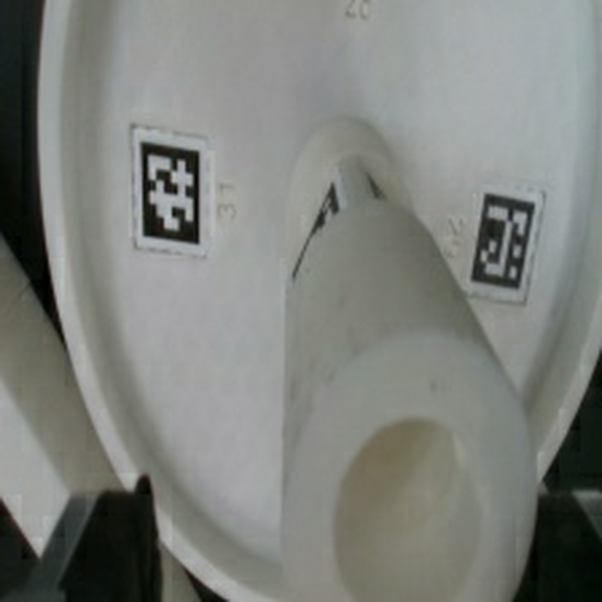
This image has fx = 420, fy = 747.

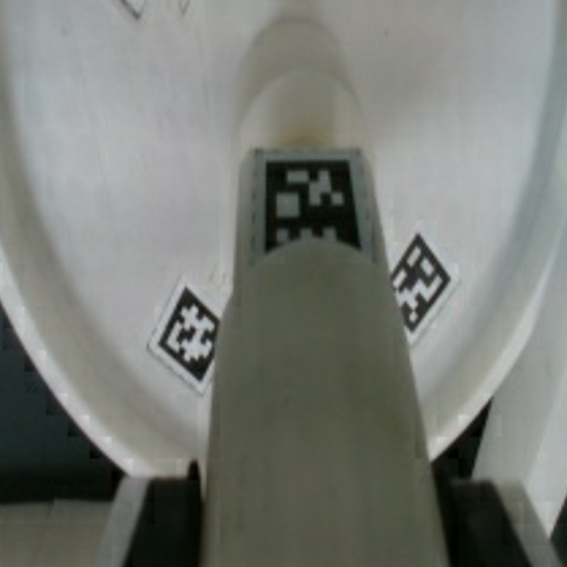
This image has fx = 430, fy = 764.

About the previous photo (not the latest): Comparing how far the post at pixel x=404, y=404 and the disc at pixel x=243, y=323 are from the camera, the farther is the disc.
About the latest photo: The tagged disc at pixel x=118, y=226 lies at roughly 15 centimetres from the camera.
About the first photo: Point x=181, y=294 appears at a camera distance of 16 centimetres.
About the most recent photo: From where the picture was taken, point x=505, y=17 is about 14 centimetres away.
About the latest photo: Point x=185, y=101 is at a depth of 14 centimetres.
